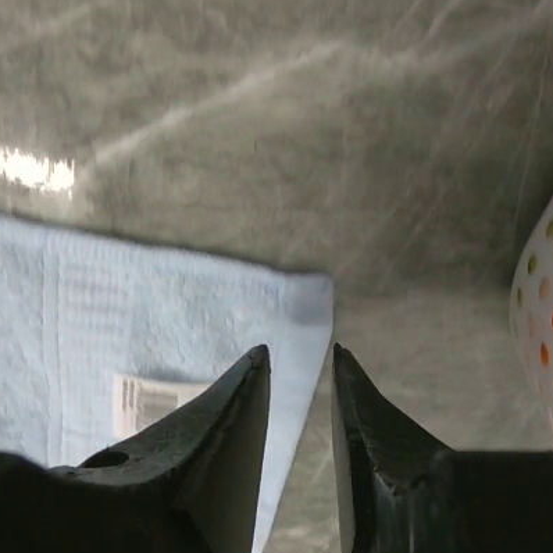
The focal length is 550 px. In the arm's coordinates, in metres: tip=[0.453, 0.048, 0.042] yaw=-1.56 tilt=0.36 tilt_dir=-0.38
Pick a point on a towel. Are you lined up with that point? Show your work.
Towel: pixel (3, 323)
Where the gripper would land: (289, 308)
Error right in the image ≈ -0.085 m
Error up in the image ≈ 0.003 m
Image right, in the arm's axes = (cos(yaw), sin(yaw)) = (cos(-1.56), sin(-1.56)) = (0.011, -1.000)
Image up, in the arm's axes = (-sin(yaw), cos(yaw)) = (1.000, 0.011)
Move = error right · image right + error up · image up = -0.085 · (0.011, -1.000) + 0.003 · (1.000, 0.011) = (0.002, 0.085) m
New position = tip + move = (0.453, 0.048) + (0.002, 0.085) = (0.455, 0.133) m
Length of the move = √(0.002² + 0.085²) = 0.085 m
Lined up (within 0.02 m)? 0.085 ≥ 0.02, so no
